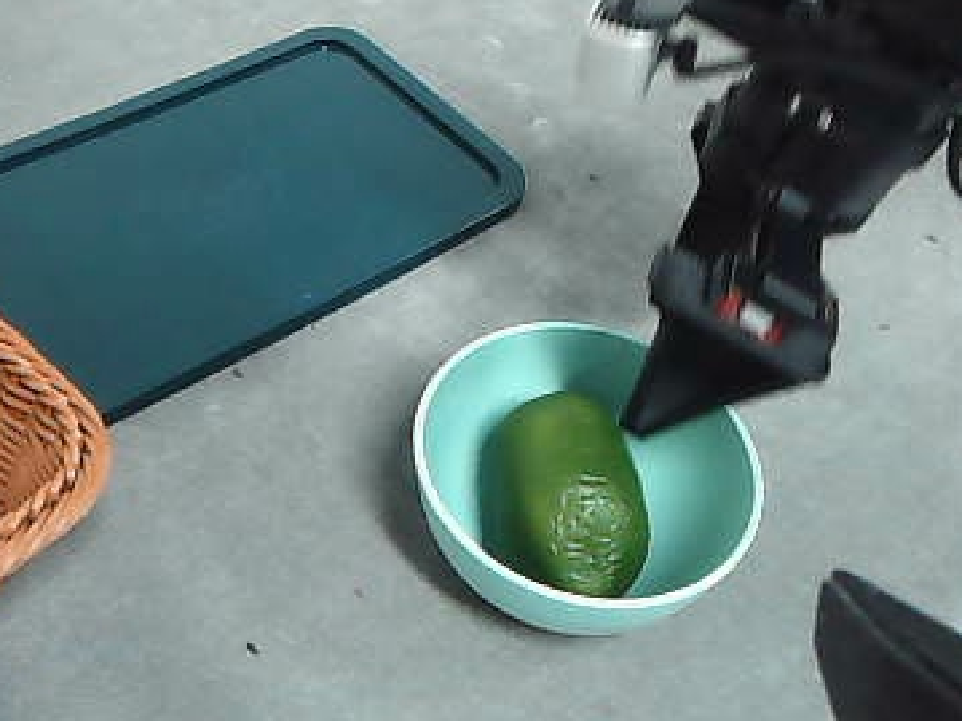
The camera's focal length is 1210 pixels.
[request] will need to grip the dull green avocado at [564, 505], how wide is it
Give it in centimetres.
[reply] About 5.6 centimetres.
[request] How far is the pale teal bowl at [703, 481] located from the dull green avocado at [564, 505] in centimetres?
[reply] About 5.9 centimetres.
